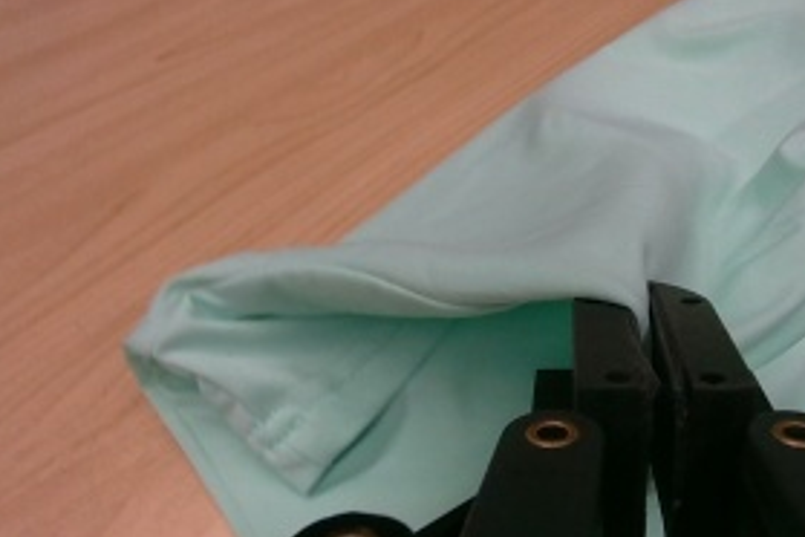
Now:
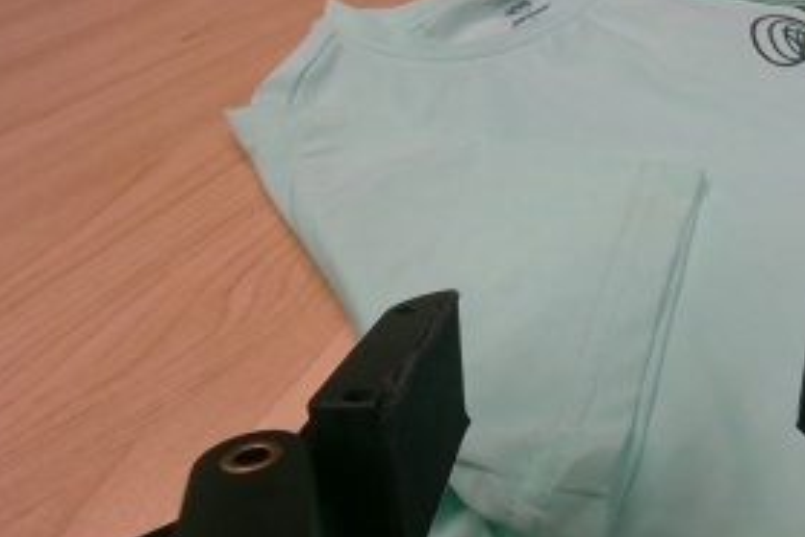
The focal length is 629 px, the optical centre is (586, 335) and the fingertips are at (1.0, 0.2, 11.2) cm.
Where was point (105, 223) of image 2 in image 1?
[84, 261]
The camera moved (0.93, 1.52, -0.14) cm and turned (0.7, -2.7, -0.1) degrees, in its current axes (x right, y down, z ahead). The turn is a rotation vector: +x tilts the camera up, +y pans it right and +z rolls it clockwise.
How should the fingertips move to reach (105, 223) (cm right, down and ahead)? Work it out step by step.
Same point in image 1: (84, 261)
Lens distortion: small
With the camera's turn undone = (84, 261) rotated by (-0.7, 2.7, 0.1) degrees = (132, 270)
Shift in y = 270 - 223 = 47 px
Pixels from centre = 270 - 335 = -65 px
Depth = (focal length * move down - pixels from centre * move ahead) / shift = (629 * 1.52 - (-65) * (-0.14)) / 47 = (956.08 - 9.1) / 47 = 946.98 / 47 = 20.1 cm
Right of the camera ~ -15.6 cm
Down from the camera ~ -3.6 cm
Offset = (right, down, depth) - fingertips = (-15.6, -3.6, 20.1) - (1.0, 0.2, 11.2) = (-16.6, -3.8, 8.9) cm
Would closing now pinch that exact spot? no
